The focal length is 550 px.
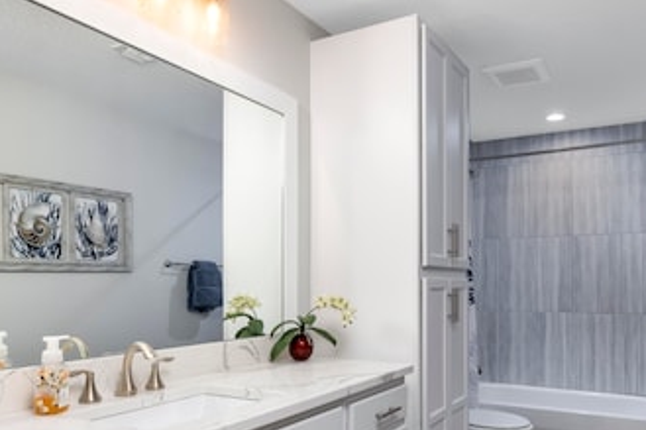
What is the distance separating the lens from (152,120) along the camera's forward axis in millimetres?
1886

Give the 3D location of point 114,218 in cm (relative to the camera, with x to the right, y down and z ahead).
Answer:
(-60, 3, 173)

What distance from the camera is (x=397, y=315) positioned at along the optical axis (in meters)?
2.11

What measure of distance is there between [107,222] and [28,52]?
1.54 feet

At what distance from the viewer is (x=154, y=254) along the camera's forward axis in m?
1.84

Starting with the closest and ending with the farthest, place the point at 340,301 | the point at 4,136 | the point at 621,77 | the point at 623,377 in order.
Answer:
the point at 4,136 < the point at 340,301 < the point at 621,77 < the point at 623,377

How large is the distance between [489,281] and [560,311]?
0.58 meters

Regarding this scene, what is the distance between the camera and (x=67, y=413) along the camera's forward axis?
1.37 m

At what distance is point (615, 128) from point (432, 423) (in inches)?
109

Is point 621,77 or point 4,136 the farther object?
point 621,77

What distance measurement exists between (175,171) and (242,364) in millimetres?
714

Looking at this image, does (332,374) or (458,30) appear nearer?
(332,374)

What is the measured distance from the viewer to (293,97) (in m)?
2.36

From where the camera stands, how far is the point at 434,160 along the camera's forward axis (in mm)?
2259

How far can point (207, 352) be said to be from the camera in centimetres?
192

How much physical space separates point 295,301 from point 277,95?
2.66ft

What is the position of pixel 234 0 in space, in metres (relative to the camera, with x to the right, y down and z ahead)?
(-0.30, -0.75, 2.16)

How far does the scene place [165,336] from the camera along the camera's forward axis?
5.94ft

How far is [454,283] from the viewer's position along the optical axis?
7.74ft

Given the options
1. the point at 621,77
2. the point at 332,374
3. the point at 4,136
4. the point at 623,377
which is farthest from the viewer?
the point at 623,377

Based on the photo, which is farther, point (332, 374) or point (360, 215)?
point (360, 215)

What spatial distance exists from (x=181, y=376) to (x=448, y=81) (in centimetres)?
161

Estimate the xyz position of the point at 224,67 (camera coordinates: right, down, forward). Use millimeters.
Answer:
(-325, -495, 2067)
